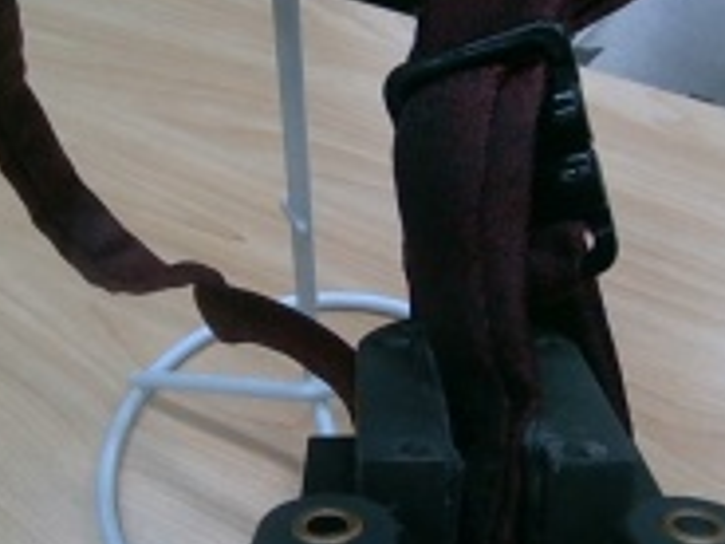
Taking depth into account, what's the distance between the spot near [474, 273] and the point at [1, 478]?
Around 22.1 cm.
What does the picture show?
A dark maroon strap with a black buckle is held between dark gripper jaws, with a white wire stand on a light wood-grain surface behind it.
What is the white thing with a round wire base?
It is a white wire stand with an upright post.
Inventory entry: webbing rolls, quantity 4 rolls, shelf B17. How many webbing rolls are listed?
The entry lists 4 rolls.
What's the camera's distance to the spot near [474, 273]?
Around 8.5 cm.
